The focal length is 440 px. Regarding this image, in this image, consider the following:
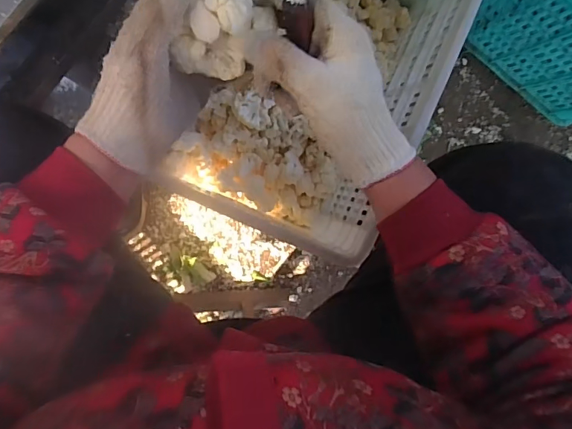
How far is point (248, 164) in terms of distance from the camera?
710 mm

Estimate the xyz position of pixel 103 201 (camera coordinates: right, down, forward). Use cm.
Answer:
(-13.5, -1.0, 31.1)

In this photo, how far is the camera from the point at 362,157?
0.325m

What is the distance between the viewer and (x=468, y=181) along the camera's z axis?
427 mm

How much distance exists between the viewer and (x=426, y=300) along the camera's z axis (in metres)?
0.342

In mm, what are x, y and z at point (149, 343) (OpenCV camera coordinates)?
(-115, 105, 366)

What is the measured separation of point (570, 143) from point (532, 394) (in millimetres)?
815

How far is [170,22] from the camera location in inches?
11.26

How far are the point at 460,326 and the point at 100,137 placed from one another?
0.951ft

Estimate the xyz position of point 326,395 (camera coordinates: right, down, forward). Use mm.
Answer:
(19, 90, 237)

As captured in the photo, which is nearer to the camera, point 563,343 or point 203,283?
point 563,343

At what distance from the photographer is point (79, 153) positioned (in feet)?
0.975

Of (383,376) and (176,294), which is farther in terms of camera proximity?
(176,294)

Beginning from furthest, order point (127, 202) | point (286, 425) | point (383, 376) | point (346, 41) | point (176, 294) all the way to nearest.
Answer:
point (176, 294) > point (127, 202) > point (346, 41) > point (383, 376) > point (286, 425)

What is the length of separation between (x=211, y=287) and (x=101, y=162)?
22.18 inches

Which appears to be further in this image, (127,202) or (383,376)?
(127,202)

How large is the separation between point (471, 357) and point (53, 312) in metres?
0.293

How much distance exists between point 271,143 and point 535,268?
1.529 feet

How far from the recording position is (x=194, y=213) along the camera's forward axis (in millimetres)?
824

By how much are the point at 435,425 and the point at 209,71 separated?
277mm

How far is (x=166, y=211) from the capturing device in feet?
2.663

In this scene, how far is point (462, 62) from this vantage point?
0.890 m

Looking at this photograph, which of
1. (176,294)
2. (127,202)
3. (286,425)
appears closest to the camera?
(286,425)
